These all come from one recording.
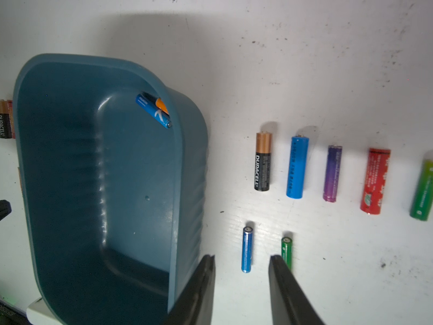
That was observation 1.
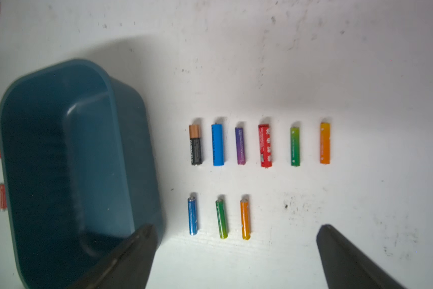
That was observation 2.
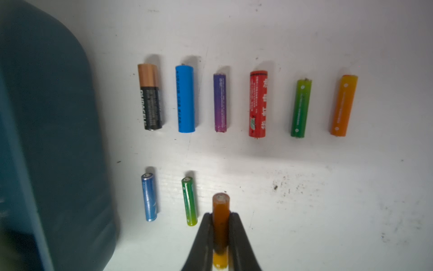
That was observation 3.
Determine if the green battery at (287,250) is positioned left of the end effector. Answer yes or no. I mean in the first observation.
No.
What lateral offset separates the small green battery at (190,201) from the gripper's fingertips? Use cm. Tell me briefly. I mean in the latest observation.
Approximately 2.5 cm left.
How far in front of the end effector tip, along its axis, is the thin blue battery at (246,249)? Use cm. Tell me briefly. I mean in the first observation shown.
6.3 cm ahead.
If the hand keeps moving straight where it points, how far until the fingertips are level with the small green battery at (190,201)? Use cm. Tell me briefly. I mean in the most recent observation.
Approx. 3.6 cm.
